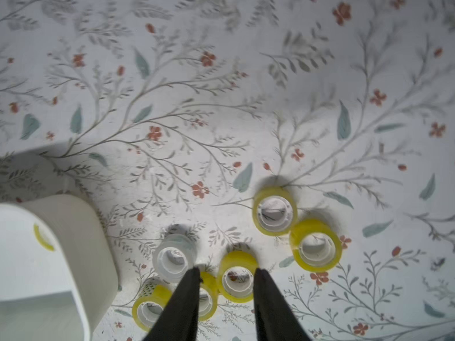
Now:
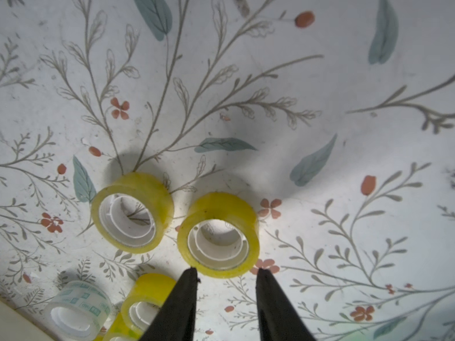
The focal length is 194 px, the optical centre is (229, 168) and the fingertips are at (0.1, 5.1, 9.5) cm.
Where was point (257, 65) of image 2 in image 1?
[374, 173]
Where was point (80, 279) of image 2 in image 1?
[185, 235]
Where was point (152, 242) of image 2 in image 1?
[280, 232]
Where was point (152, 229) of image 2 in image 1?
[283, 224]
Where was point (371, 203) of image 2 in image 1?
[393, 261]
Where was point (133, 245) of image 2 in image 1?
[266, 228]
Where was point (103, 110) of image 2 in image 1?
[287, 150]
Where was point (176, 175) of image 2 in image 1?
[304, 200]
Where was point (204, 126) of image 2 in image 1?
[335, 185]
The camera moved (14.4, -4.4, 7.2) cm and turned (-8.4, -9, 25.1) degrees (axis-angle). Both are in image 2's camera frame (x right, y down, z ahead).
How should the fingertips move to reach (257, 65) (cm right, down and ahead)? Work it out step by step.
In image 1: (374, 173)
Lens distortion: small
Corrected for the turn = (374, 173) rotated by (8.4, 9, -25.1) degrees = (413, 63)
Parallax in x = 413 - 257 = 156 px
Pixels from centre = 413 - 229 = 184 px
Depth = (focal length × move right - pixels from centre × move ahead) / parallax = (194 × 14.4 - 184 × 7.2) / 156 = (2793.6 - 1324.8) / 156 = 1468.8 / 156 = 9.4 cm
Right of the camera ≈ 1.4 cm
Down from the camera ≈ -4.7 cm
From the fingertips = (right, down, depth) - fingertips = (1.4, -4.7, 9.4) - (0.1, 5.1, 9.5) = (1.3, -9.8, -0.1) cm
Would closing now pinch that exact spot? no
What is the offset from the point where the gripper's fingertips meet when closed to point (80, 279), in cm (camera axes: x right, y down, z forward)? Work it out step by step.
In image 1: (185, 235)
Lens distortion: small
Corrected for the turn = (185, 235) rotated by (8.4, 9, -25.1) degrees = (241, 210)
Parallax in x = 241 - 80 = 161 px
Pixels from centre = 241 - 229 = 12 px
Depth = (focal length × move right - pixels from centre × move ahead) / parallax = (194 × 14.4 - 12 × 7.2) / 161 = (2793.6 - 86.4) / 161 = 2707.2 / 161 = 16.8 cm
Right of the camera ≈ -12.9 cm
Down from the camera ≈ 9.0 cm
From the fingertips = (right, down, depth) - fingertips = (-12.9, 9.0, 16.8) - (0.1, 5.1, 9.5) = (-13.0, 3.9, 7.3) cm
Would closing now pinch that exact spot? no
